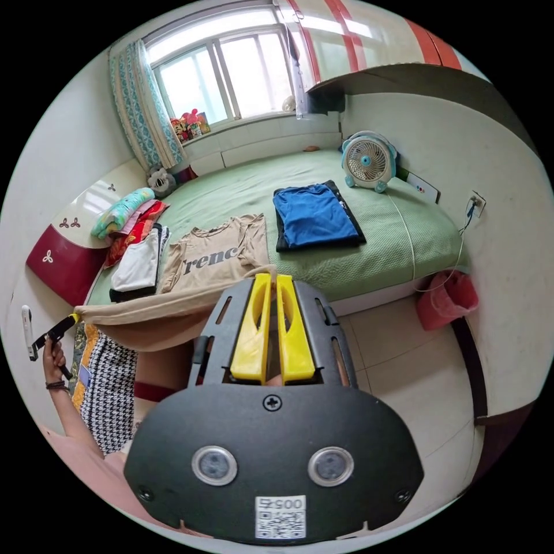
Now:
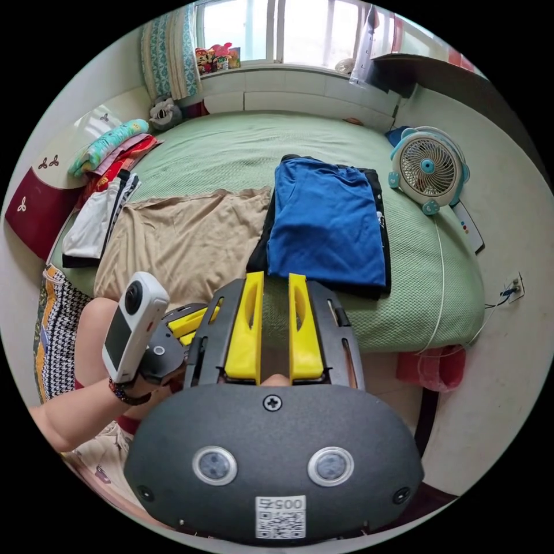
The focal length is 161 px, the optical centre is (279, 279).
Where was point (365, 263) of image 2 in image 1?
[341, 227]
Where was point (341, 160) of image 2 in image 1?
[311, 182]
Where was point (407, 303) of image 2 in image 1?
[381, 242]
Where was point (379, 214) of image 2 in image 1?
[341, 202]
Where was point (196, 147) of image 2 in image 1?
[205, 202]
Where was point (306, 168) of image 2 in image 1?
[290, 193]
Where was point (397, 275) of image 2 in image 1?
[368, 231]
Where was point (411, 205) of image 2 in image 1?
[366, 192]
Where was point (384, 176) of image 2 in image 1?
[342, 181]
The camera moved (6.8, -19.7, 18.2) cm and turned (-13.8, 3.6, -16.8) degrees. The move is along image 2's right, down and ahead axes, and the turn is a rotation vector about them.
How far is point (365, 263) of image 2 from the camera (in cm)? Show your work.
Same point in image 1: (341, 227)
Lens distortion: too large to triangulate
Depth by eye ≈ 29.0 cm
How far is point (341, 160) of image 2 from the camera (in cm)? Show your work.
Same point in image 1: (311, 182)
Lens distortion: too large to triangulate
Depth by eye ≈ 53.3 cm
